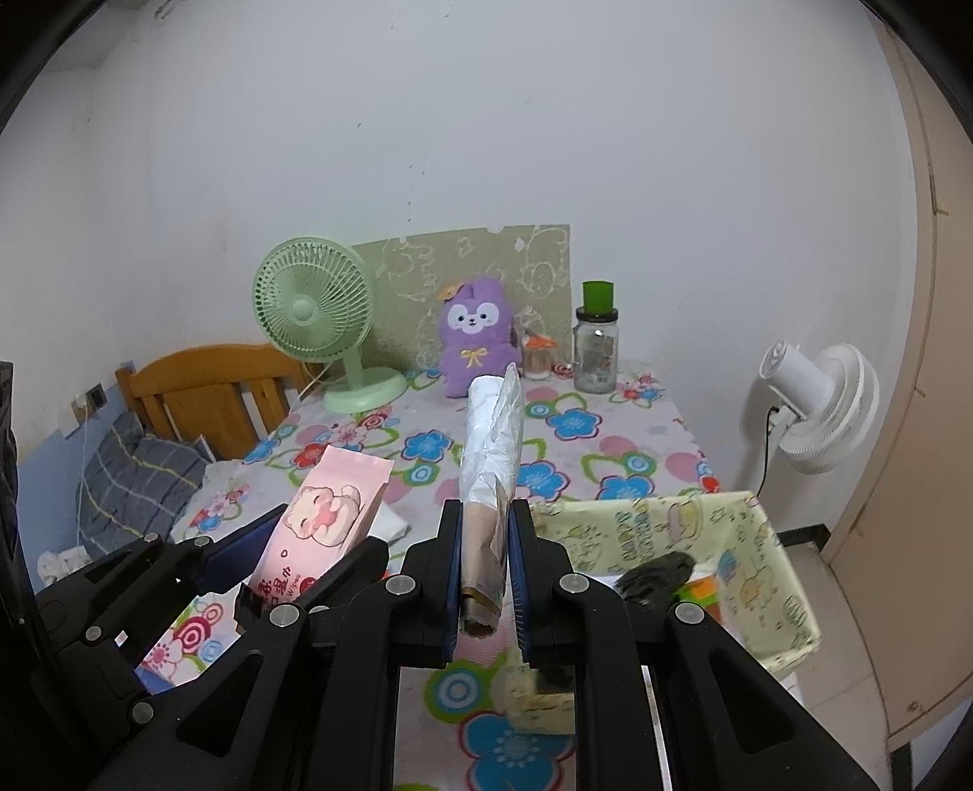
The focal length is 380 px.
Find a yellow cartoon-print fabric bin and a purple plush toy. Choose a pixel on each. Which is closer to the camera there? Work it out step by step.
Yellow cartoon-print fabric bin: at (728, 533), depth: about 26.2 cm
Purple plush toy: at (478, 314), depth: about 64.2 cm
Compare the depths: 26.2 < 64.2
Closer: yellow cartoon-print fabric bin
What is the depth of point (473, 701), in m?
0.224
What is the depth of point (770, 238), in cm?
54.4
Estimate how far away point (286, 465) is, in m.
0.519
